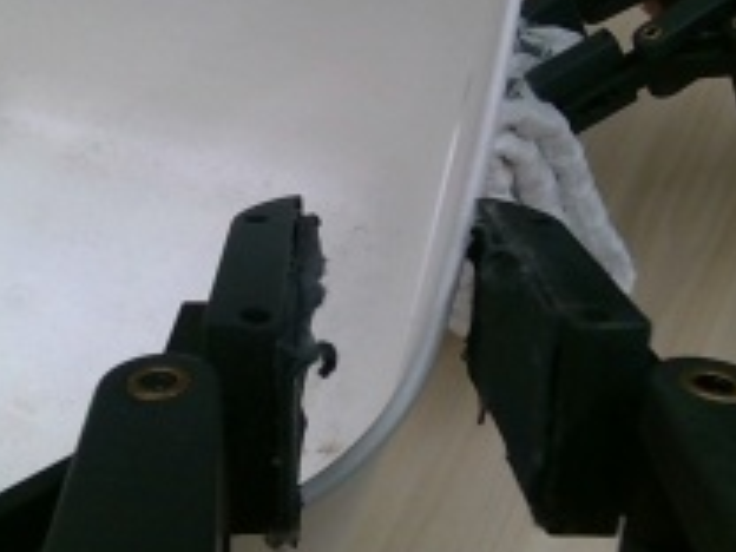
Prompt: How much distance separates the camera from the spot at (93, 118)?
a. 28.0 cm
b. 16.5 cm
Response: a

Prompt: How much depth separates the spot at (79, 398) from the spot at (631, 235)?
a. 2.8 cm
b. 6.1 cm
Response: b

Prompt: Between the spot at (33, 451) and the spot at (199, 192), which is at greater depth?
a. the spot at (33, 451)
b. the spot at (199, 192)
Response: b

Prompt: Estimate the distance from the camera to the spot at (628, 245).
a. 29.3 cm
b. 57.0 cm
c. 216.4 cm
d. 111.0 cm
Response: a

Prompt: Would you say the spot at (136, 37) lies more than 50 cm from where the camera is?
a. Yes
b. No
Response: b

